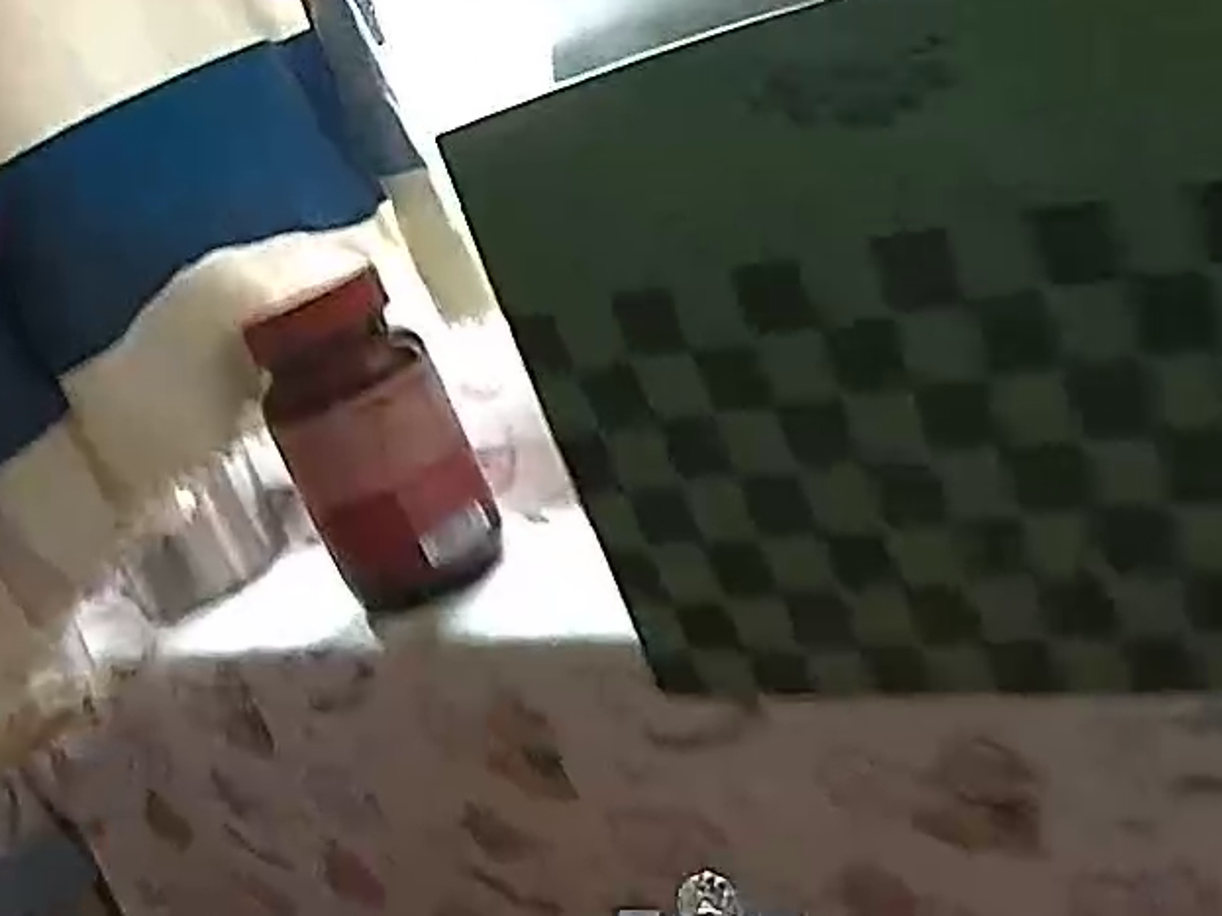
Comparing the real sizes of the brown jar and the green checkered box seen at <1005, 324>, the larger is the green checkered box.
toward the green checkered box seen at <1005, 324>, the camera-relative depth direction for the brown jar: closer
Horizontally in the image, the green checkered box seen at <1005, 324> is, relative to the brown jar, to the right.
